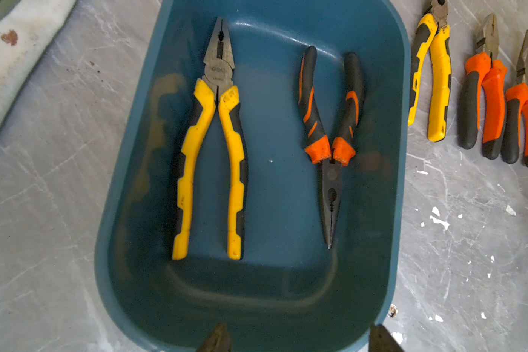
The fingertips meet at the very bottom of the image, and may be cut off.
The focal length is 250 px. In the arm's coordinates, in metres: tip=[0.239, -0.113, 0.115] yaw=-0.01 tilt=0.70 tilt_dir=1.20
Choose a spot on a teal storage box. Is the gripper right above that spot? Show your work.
Teal storage box: at (297, 300)
Where the gripper would land: (257, 289)
Gap right in the image ~ 0.031 m
Gap up in the image ~ -0.009 m
Image right, in the arm's axes = (cos(yaw), sin(yaw)) = (cos(-0.01), sin(-0.01)) = (1.000, -0.010)
Image up, in the arm's axes = (-sin(yaw), cos(yaw)) = (0.010, 1.000)
Move = gap right * image right + gap up * image up = 0.031 * (1.000, -0.010) + (-0.009) * (0.010, 1.000) = (0.031, -0.009) m
New position = tip + move = (0.239, -0.113) + (0.031, -0.009) = (0.270, -0.122) m
Distance to move = sqrt(0.031**2 + (-0.009)**2) = 0.032 m
Lined up (within 0.02 m)? 0.032 >= 0.02, so no
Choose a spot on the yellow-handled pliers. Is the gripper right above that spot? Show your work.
Yellow-handled pliers: at (433, 28)
Where the gripper would land: (257, 289)
Gap right in the image ~ 0.176 m
Gap up in the image ~ 0.241 m
Image right, in the arm's axes = (cos(yaw), sin(yaw)) = (cos(-0.01), sin(-0.01)) = (1.000, -0.010)
Image up, in the arm's axes = (-sin(yaw), cos(yaw)) = (0.010, 1.000)
Move = gap right * image right + gap up * image up = 0.176 * (1.000, -0.010) + 0.241 * (0.010, 1.000) = (0.178, 0.239) m
New position = tip + move = (0.239, -0.113) + (0.178, 0.239) = (0.417, 0.126) m
Distance to move = sqrt(0.178**2 + 0.239**2) = 0.298 m
Lined up (within 0.02 m)? 0.298 >= 0.02, so no
